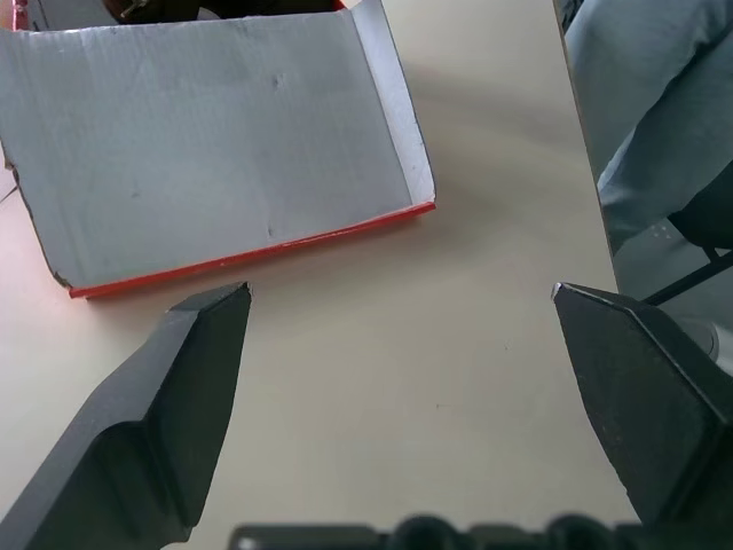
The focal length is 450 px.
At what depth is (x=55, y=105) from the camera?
0.208 metres

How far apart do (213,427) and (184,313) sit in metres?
0.021

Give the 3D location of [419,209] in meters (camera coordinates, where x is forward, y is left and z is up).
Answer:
(0.266, -0.031, 0.040)

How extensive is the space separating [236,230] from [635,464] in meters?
0.203

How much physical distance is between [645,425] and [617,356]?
12 millimetres

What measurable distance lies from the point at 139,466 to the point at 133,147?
20.0 cm

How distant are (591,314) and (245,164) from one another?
198 millimetres

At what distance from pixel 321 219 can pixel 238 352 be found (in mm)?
165

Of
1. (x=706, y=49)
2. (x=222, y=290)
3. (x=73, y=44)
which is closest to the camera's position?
(x=222, y=290)

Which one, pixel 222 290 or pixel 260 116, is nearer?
pixel 222 290

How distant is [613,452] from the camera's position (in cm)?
8.0

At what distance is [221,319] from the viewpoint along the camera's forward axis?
0.275 ft

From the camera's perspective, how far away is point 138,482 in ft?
0.205

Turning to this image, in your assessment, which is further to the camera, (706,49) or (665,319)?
(706,49)

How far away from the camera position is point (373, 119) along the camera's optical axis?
0.892ft

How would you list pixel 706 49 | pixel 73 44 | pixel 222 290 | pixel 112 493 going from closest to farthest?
pixel 112 493 < pixel 222 290 < pixel 73 44 < pixel 706 49

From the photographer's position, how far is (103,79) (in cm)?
21.7

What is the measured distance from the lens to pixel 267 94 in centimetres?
24.9

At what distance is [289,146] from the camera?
0.250m

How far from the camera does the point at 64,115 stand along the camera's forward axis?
0.686ft

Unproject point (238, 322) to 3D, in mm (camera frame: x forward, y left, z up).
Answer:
(94, 27, -10)

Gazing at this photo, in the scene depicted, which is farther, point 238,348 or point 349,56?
point 349,56

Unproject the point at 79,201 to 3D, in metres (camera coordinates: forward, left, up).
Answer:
(0.209, 0.134, 0.036)
